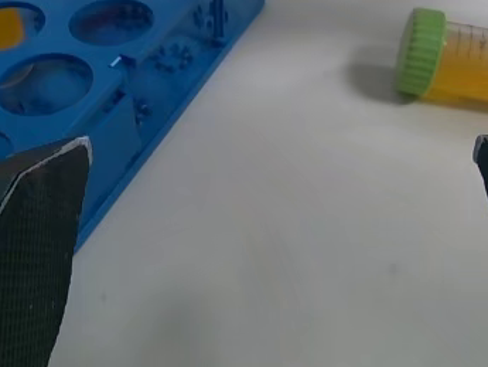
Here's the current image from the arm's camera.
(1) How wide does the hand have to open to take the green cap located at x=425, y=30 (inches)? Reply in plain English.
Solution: The breadth of the green cap located at x=425, y=30 is about 0.6in.
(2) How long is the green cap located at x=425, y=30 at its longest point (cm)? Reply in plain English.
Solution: The longest measurement of the green cap located at x=425, y=30 is around 3.3cm.
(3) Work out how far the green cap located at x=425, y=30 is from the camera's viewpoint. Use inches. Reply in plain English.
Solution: The green cap located at x=425, y=30 sits 8.3in from the camera.
